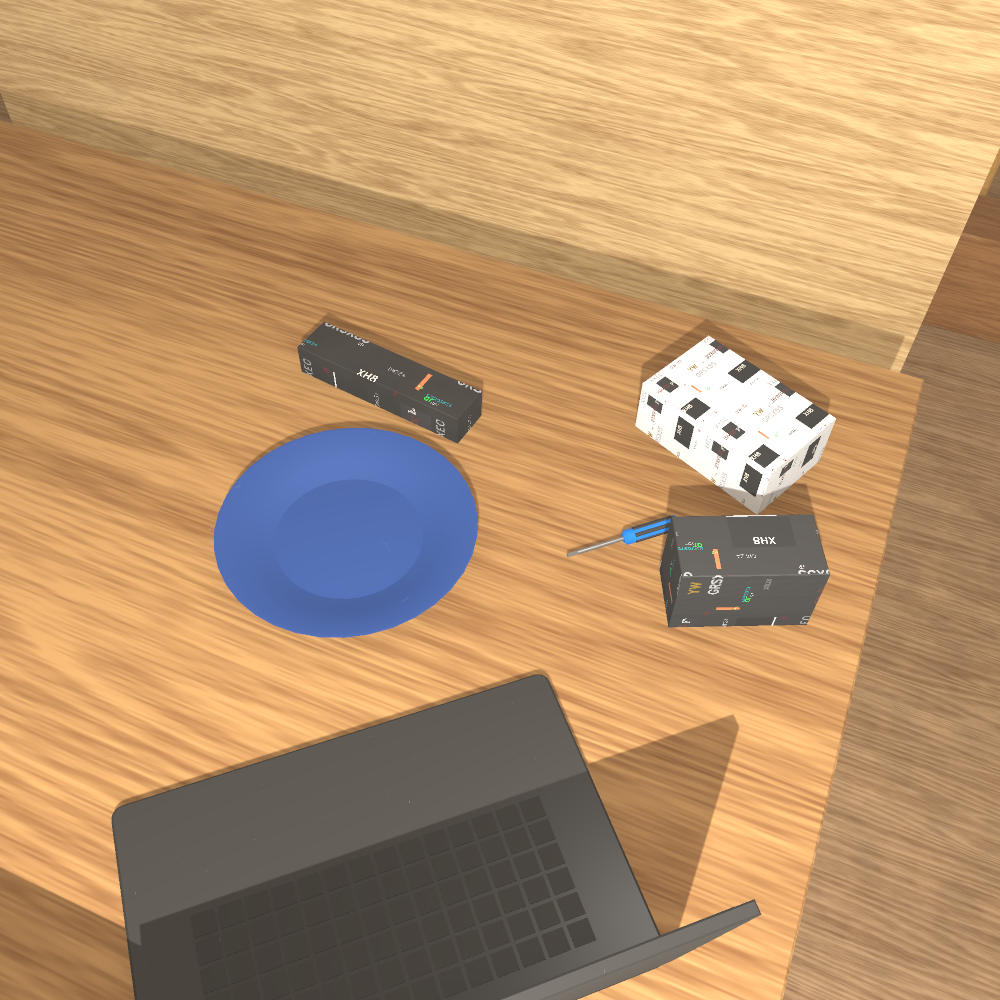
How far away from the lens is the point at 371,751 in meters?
0.802

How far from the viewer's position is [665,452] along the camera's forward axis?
101.7 centimetres

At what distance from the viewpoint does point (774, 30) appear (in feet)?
3.967

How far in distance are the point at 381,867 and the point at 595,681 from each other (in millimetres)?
231

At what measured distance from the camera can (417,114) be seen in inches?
58.86

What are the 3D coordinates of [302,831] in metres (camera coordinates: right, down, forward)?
(-0.146, 0.246, 0.762)

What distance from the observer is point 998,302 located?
6.737ft

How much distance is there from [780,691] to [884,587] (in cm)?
98.3

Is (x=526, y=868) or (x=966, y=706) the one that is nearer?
(x=526, y=868)

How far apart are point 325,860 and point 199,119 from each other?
1325 millimetres

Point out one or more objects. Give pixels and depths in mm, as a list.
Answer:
- box (742,570): 834 mm

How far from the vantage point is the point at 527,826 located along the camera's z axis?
0.767 meters

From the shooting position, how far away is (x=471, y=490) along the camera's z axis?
98.3cm

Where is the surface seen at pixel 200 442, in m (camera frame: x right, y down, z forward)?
(-0.296, -0.057, 1.015)

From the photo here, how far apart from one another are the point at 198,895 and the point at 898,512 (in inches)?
57.98

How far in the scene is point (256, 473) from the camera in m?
0.966

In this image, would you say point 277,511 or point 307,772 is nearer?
point 307,772

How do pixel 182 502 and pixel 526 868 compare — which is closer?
pixel 526 868
